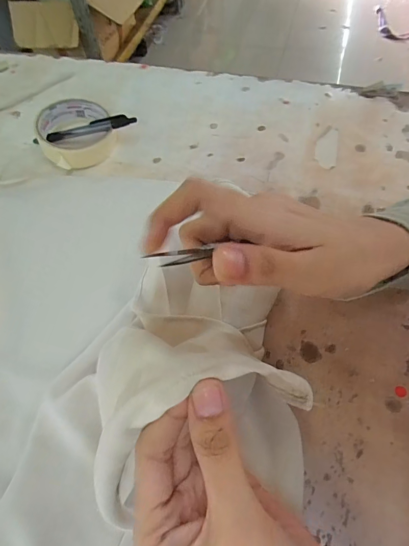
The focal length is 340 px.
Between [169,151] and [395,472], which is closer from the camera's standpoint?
[395,472]

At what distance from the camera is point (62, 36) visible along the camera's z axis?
1.312m

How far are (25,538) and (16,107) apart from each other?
0.472m

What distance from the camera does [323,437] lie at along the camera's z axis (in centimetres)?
24.5

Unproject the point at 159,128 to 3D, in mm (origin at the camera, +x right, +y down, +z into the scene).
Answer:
(-53, -171, 405)

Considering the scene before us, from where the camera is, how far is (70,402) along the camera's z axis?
0.815 ft

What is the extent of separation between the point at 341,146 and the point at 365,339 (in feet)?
0.704

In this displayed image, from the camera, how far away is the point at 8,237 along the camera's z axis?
344mm

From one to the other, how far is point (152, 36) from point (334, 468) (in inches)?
84.04

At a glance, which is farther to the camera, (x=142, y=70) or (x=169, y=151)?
(x=142, y=70)

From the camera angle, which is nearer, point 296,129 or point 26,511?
point 26,511

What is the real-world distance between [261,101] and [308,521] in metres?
0.419

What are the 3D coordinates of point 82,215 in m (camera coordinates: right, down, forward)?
(-0.126, -0.060, 0.354)

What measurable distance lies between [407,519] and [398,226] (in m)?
0.187

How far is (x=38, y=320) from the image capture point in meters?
0.296

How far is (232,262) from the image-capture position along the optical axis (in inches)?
5.77

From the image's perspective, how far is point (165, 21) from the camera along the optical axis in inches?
77.95

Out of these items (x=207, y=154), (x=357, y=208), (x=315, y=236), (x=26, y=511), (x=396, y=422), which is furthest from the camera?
(x=207, y=154)

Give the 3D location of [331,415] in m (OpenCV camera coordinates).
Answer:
(0.093, 0.105, 0.250)

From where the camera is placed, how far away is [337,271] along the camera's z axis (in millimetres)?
165

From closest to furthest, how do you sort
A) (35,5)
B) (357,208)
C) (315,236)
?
(315,236)
(357,208)
(35,5)

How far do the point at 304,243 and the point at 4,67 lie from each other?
558 mm

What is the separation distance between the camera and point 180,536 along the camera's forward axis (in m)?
0.138
